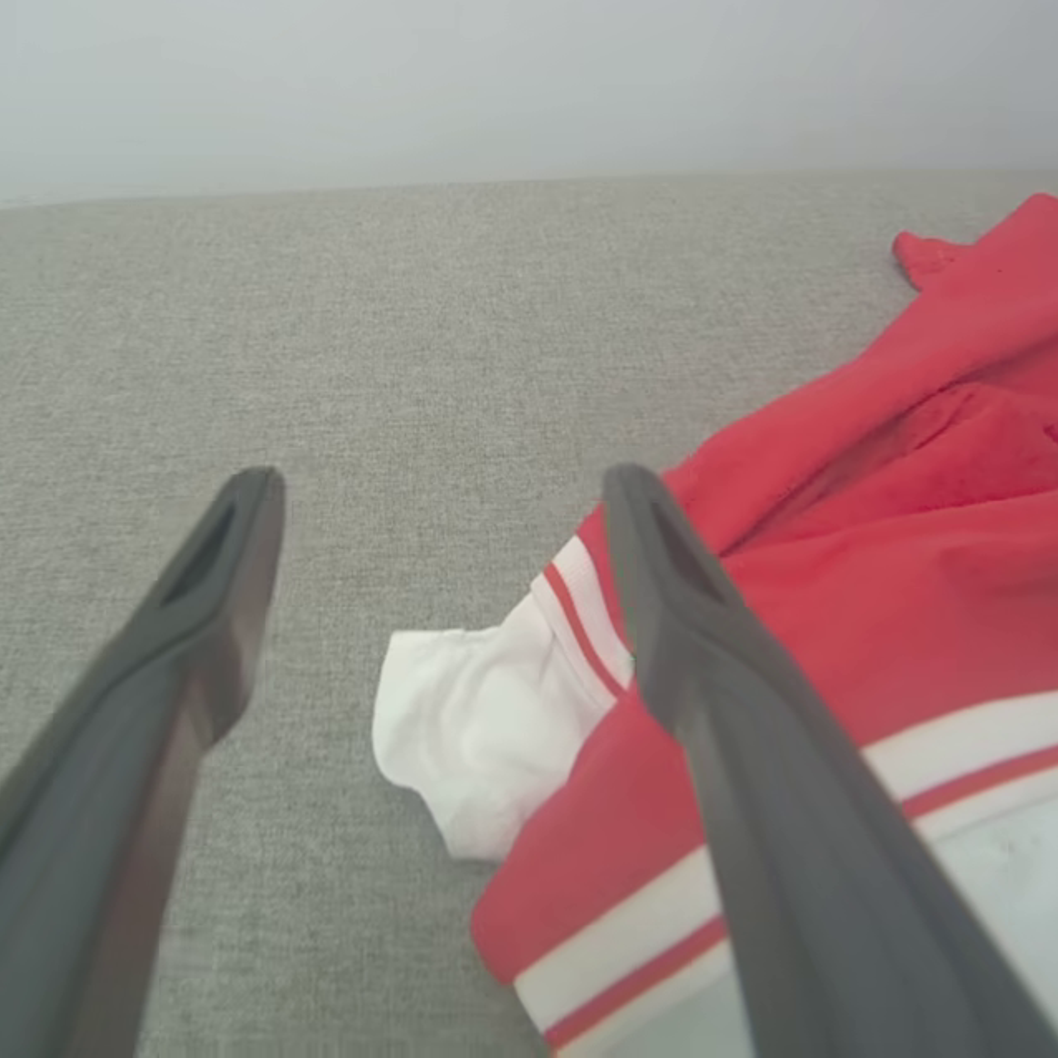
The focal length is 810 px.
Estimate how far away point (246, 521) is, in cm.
9.3
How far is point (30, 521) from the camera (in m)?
0.252
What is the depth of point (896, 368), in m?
0.245
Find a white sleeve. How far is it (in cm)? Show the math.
Location: (488, 698)
Edge pixels: (401, 785), (565, 645)
Size in pixels = sqrt((565 - 401)^2 + (785 - 645)^2) = 216 px
True size ≈ 5.1 cm
Depth = focal length * true size / size in pixels = 810 * 5.1 / 216 = 19.1 cm
